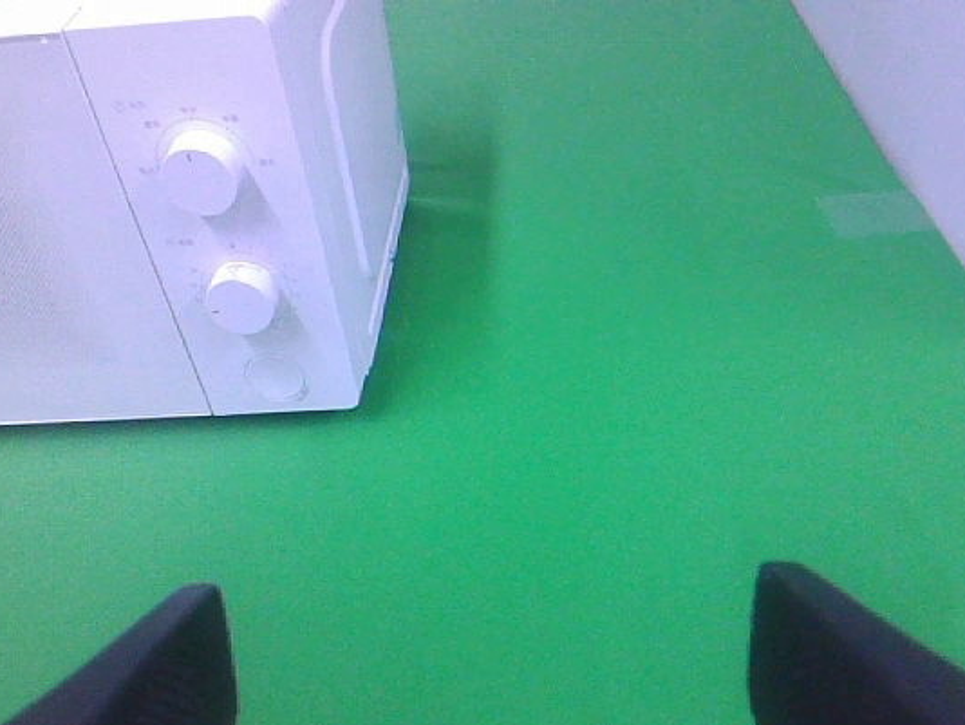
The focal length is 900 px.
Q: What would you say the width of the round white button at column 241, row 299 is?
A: 1.4 inches
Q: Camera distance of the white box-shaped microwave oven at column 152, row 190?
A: 17.6 inches
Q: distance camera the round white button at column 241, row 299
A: 18.5 inches
